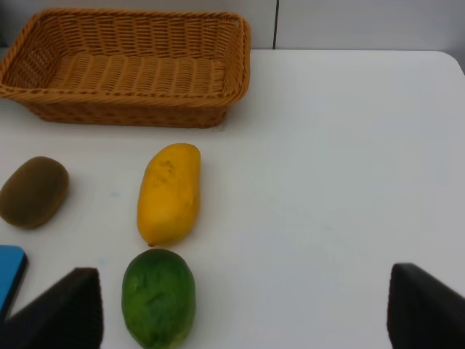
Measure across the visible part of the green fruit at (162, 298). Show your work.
Real size: about 5.6 cm
Opposite edges: (121, 298), (195, 298)
Apparent size = 195 - 121 = 74 px
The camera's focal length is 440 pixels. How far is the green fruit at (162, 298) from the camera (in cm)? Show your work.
Depth = focal length * real size / apparent size = 440 * 5.6 / 74 = 33.3 cm
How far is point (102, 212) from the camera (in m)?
0.45
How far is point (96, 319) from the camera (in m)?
0.11
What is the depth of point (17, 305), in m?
0.39
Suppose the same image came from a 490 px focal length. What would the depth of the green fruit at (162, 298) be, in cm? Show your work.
Depth = focal length * real size / apparent size = 490 * 5.6 / 74 = 37.1 cm
